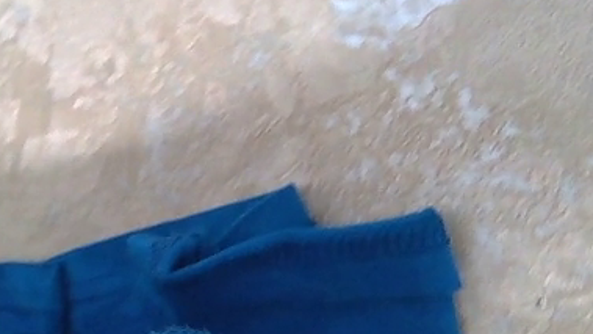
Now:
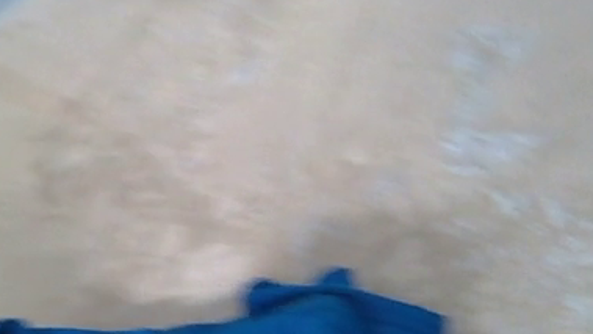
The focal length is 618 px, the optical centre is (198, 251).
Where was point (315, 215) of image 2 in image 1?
[171, 95]
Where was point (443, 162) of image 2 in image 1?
[332, 26]
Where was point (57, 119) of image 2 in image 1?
out of view
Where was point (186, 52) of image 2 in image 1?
out of view
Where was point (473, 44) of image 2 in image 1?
out of view
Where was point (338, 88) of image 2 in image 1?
out of view
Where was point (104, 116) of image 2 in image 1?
out of view
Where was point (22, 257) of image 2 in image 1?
out of view
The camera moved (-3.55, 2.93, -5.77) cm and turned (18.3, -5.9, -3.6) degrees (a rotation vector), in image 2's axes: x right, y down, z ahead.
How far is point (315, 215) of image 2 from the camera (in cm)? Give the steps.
Same point in image 1: (171, 95)
Lens distortion: small
With the camera's turn undone = (171, 95) rotated by (-18.3, 5.9, 3.6) degrees = (239, 296)
Disparity in y = 296 − 215 = 81 px
Pixels from centre = 296 − 251 = 45 px
Depth = (focal length × move down − pixels from centre × move ahead) ÷ disparity = (618 × 2.93 − 45 × (-5.77)) ÷ 81 = (1810.74 − (-259.65)) ÷ 81 = 2070.39 ÷ 81 = 25.6 cm
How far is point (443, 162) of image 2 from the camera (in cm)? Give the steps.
Same point in image 1: (332, 26)
Lens distortion: small
With the camera's turn undone = (332, 26) rotated by (-18.3, 5.9, 3.6) degrees = (398, 240)
Disparity in y = 240 − 162 = 78 px
Pixels from centre = 240 − 251 = -11 px
Depth = (focal length × move down − pixels from centre × move ahead) ÷ disparity = (618 × 2.93 − (-11) × (-5.77)) ÷ 78 = (1810.74 − 63.47) ÷ 78 = 1747.27 ÷ 78 = 22.4 cm
